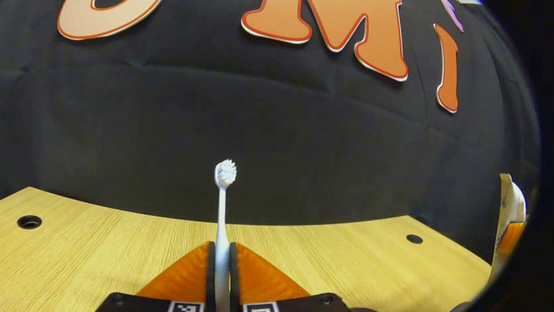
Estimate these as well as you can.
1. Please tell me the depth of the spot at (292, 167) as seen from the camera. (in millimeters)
Seen from the camera, the spot at (292, 167) lies at a depth of 410 millimeters.
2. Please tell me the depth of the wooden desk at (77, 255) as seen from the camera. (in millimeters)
Seen from the camera, the wooden desk at (77, 255) lies at a depth of 170 millimeters.
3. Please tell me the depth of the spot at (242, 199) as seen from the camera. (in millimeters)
Seen from the camera, the spot at (242, 199) lies at a depth of 403 millimeters.
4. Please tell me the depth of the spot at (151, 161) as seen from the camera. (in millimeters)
Seen from the camera, the spot at (151, 161) lies at a depth of 328 millimeters.
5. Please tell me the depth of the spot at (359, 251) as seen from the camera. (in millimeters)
Seen from the camera, the spot at (359, 251) lies at a depth of 365 millimeters.
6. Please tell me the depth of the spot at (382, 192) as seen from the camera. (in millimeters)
Seen from the camera, the spot at (382, 192) lies at a depth of 520 millimeters.
